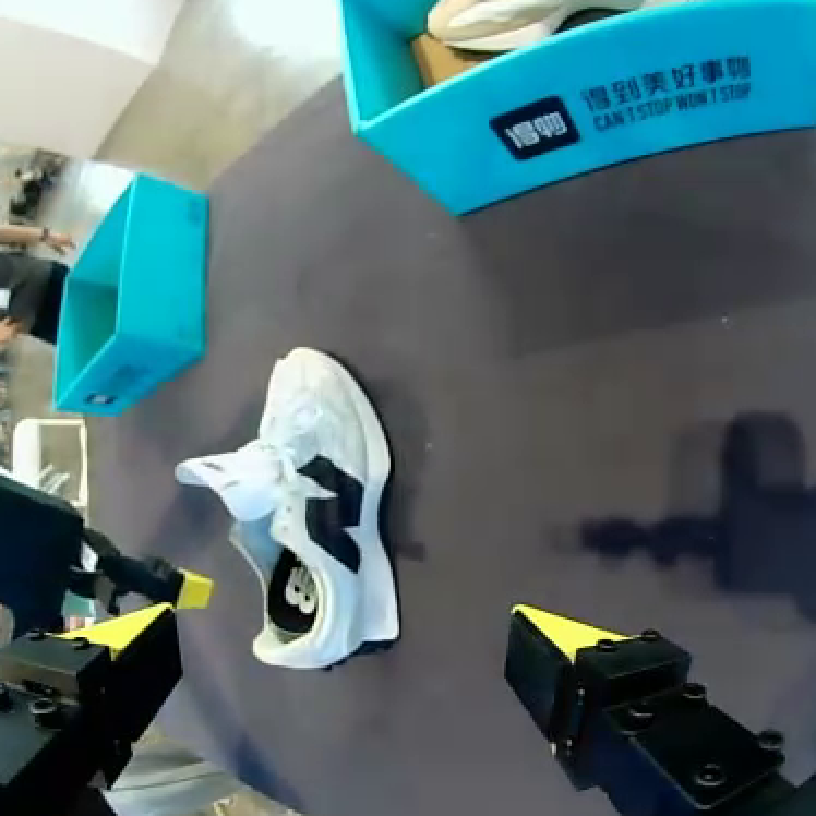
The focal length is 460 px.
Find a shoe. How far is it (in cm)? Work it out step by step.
Location: (302, 489)
Edge pixels: (234, 543), (390, 475)
Span in pixels = sqrt((390 - 234)**2 + (543 - 475)**2) = 170 px
Real span ~ 14.7 cm
Distance = focal length * real span / span in pixels = 460 * 14.7 / 170 = 39.8 cm
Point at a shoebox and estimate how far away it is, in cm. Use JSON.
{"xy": [603, 108], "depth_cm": 20.9}
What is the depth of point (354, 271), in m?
0.446
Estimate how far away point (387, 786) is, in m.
0.384
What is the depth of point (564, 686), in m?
0.075
